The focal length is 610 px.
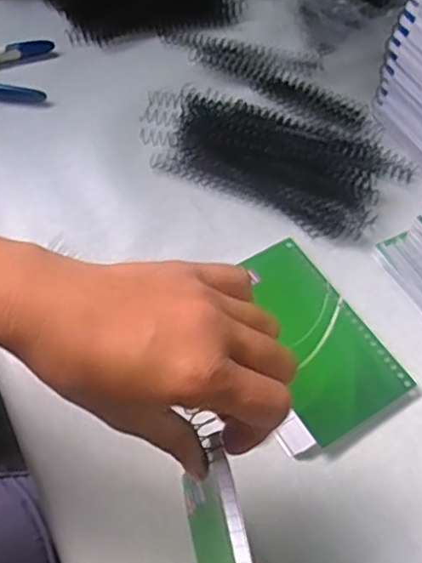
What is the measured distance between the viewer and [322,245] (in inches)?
18.11

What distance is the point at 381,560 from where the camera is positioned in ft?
1.167

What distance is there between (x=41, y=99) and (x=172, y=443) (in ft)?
1.106

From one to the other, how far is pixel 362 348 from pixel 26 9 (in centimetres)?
42.6

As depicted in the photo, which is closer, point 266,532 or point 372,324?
point 266,532

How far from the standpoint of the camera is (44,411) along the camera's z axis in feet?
1.186

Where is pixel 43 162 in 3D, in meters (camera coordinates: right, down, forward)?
(-0.132, -0.094, 0.464)

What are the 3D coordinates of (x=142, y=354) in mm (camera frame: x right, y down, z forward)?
(-28, 29, 242)

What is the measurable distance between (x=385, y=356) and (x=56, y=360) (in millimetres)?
249

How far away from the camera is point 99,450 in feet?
1.178

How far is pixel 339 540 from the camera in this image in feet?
1.178

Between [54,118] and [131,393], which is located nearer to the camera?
[131,393]

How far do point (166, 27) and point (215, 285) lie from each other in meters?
0.364

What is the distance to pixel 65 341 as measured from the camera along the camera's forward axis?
9.51 inches

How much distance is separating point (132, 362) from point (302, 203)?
0.267m

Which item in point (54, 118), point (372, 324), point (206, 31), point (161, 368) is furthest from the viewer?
point (206, 31)

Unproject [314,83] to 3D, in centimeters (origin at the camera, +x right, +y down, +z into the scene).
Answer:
(9.0, -17.4, 53.6)

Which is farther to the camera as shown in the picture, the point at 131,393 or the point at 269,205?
the point at 269,205

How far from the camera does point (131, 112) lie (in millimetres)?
486

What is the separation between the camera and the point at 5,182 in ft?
1.476

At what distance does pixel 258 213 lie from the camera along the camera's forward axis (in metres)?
0.464

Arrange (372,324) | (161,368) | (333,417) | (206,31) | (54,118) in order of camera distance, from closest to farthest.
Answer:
(161,368)
(333,417)
(372,324)
(54,118)
(206,31)

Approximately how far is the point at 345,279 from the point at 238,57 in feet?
0.765
